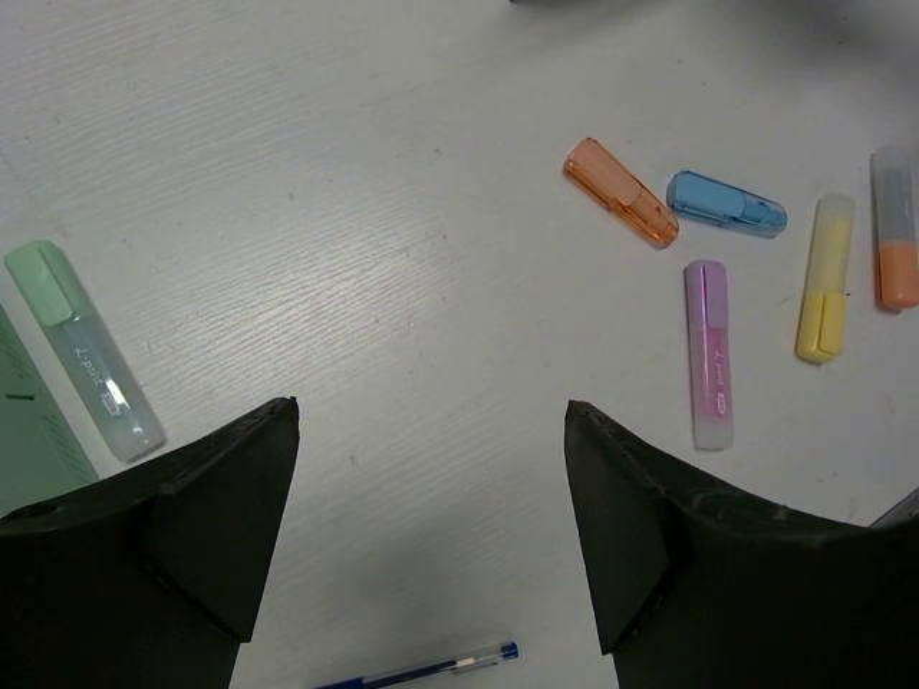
Which way is the orange highlighter near 892,175 from the gripper, left or right?
(1) left
(2) right
2
In this picture, the blue pen near 480,659 is left of the gripper or right?
(1) right
(2) left
1
Teleop check — nudging the hand 600 mm forward, would it still be short of the orange highlighter near 892,175?
(1) No
(2) Yes
1
Can you tell how far the blue pen near 480,659 is from the camera?
(1) 143 mm
(2) 67 mm
(3) 304 mm
(4) 647 mm
3
Give me the side offset to the green highlighter near 43,273, measured from the fingertips.
(1) 194 mm to the left
(2) 194 mm to the right
1
